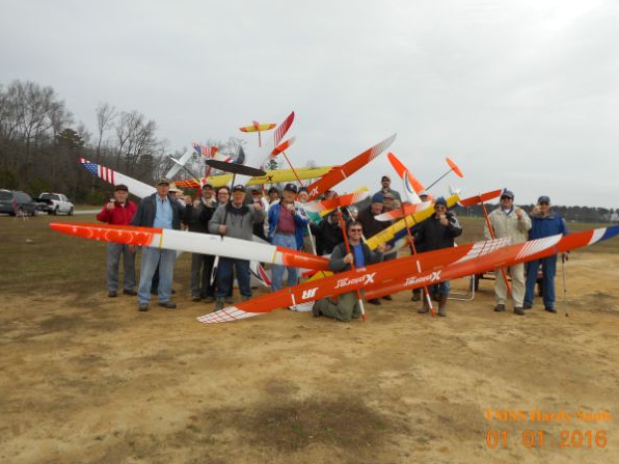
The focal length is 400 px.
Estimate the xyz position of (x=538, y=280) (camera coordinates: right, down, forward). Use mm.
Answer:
(4374, 934, 7650)

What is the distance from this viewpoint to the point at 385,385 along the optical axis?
11.6 feet

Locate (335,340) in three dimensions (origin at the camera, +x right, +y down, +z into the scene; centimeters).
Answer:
(32, 130, 475)

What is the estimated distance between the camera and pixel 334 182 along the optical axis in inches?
276

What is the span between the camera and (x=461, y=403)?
326 centimetres

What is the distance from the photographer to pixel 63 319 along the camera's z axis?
5.26 m

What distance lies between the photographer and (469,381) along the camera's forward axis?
3.69 metres

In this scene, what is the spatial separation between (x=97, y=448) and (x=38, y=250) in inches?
429

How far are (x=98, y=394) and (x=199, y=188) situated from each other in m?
5.11

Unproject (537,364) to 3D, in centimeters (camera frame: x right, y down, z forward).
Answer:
(238, 139, 416)

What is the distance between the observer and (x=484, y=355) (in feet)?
14.4

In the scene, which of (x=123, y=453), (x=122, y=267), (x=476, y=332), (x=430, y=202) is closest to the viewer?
(x=123, y=453)

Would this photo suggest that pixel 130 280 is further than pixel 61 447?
Yes

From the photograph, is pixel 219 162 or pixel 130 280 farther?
pixel 130 280

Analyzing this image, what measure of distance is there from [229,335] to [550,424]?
331 cm

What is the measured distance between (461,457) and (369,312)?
3.68m

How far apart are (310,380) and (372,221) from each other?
3994 millimetres

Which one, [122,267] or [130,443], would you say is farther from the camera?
[122,267]

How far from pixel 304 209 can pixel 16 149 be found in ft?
185

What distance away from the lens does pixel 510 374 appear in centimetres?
390

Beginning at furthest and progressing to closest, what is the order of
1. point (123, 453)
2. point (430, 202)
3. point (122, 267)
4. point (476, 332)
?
point (122, 267) → point (430, 202) → point (476, 332) → point (123, 453)

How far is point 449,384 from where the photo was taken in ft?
11.8

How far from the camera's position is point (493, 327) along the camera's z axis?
553 centimetres
